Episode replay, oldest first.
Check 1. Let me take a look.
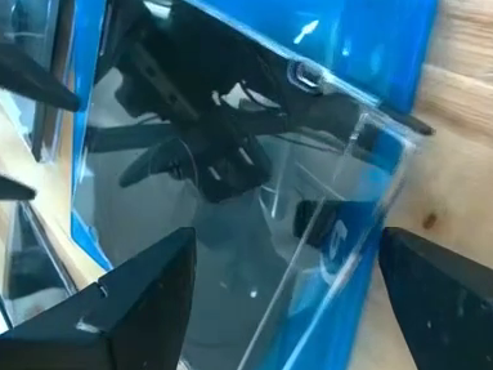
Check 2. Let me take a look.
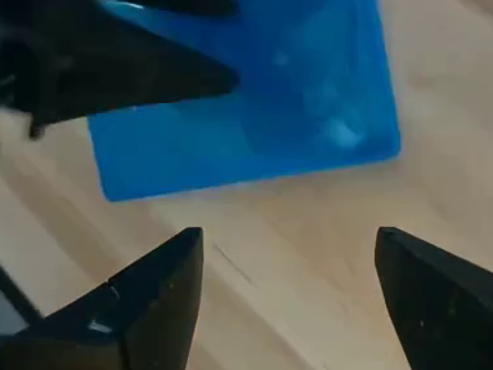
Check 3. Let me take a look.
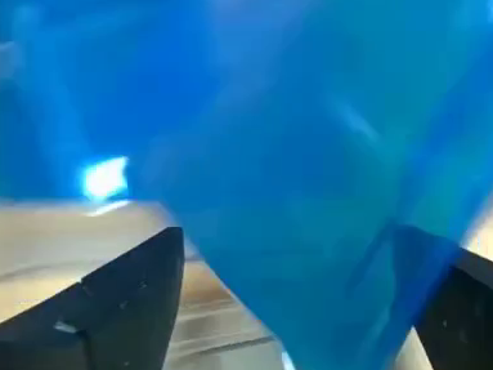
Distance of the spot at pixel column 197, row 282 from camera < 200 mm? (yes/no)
no
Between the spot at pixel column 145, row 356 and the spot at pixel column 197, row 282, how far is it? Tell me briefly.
Roughly 164 mm.
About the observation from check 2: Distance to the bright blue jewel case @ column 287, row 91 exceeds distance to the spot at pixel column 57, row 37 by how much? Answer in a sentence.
It's 59 mm deeper.
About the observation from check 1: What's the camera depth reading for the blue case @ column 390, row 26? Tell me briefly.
About 99 mm from the camera.
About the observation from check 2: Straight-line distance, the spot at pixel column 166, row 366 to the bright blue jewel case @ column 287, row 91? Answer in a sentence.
I'd say 146 mm.
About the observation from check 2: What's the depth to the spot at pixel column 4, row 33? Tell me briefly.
Maybe 121 mm.
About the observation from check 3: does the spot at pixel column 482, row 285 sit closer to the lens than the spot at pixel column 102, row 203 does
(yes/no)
yes
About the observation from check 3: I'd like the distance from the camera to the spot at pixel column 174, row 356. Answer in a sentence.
The depth is 242 mm.
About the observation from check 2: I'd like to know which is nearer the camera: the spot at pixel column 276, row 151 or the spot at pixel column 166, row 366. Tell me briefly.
Going with the spot at pixel column 166, row 366.
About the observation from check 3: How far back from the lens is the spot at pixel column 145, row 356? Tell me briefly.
Depth: 79 mm.
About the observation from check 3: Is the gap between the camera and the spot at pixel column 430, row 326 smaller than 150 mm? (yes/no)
yes
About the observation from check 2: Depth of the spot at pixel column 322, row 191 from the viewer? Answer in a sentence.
It's roughly 193 mm from the lens.
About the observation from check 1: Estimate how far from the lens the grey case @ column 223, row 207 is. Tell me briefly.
Looks like 139 mm.
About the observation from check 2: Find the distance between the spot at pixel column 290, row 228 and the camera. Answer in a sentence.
The camera is 202 mm from the spot at pixel column 290, row 228.
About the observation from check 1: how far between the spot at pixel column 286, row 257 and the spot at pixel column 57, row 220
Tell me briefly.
Roughly 197 mm in a straight line.
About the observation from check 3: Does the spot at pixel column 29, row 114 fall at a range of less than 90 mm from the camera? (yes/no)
no
